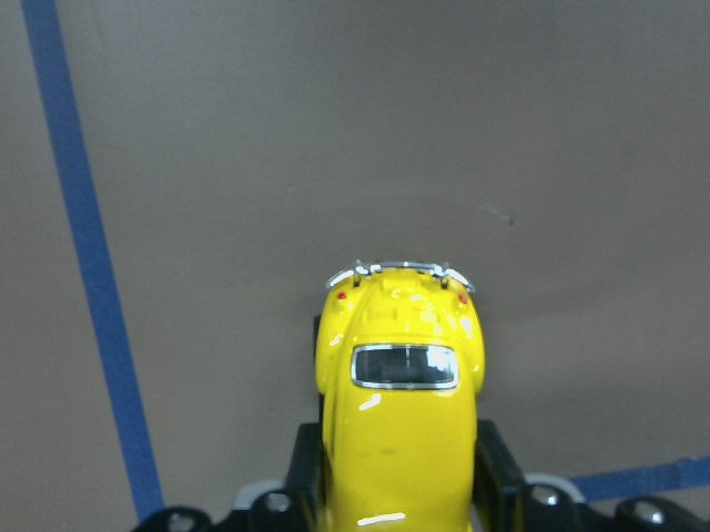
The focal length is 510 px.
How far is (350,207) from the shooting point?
0.159 meters

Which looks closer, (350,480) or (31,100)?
(350,480)

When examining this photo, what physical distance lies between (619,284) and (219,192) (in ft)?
0.423

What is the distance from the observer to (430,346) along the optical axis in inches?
5.18

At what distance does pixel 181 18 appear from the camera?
0.152 meters

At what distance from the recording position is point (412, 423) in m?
0.127

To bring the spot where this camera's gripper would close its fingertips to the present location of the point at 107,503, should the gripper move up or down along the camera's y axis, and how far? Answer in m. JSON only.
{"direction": "down", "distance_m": 0.022}

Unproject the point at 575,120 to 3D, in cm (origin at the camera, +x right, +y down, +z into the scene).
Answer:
(6.4, -4.3, 15.5)

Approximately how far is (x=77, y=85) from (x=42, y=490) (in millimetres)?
135

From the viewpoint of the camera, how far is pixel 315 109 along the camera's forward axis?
0.155 meters

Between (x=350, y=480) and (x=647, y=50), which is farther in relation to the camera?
(x=647, y=50)

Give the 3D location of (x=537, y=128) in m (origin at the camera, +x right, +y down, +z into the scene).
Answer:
(0.053, -0.041, 0.155)

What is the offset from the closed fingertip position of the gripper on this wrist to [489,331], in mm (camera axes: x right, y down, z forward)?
(30, -38, 5)

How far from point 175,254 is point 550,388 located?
0.420ft

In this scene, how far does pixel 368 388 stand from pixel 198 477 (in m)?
0.083

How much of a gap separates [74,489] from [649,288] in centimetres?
20.1

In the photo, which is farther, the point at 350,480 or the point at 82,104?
the point at 82,104

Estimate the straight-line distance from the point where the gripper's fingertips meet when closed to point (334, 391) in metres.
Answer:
0.042

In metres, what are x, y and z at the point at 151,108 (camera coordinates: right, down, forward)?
(-0.064, -0.047, 0.156)

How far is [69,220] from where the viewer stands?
16.1 centimetres

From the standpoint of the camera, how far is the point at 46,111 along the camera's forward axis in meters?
0.156

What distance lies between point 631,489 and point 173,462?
0.506ft

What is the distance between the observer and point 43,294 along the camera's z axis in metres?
0.164

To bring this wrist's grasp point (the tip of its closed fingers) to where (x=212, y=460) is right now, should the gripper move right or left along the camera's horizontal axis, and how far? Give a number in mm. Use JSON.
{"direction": "left", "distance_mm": 61}

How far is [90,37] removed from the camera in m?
0.153
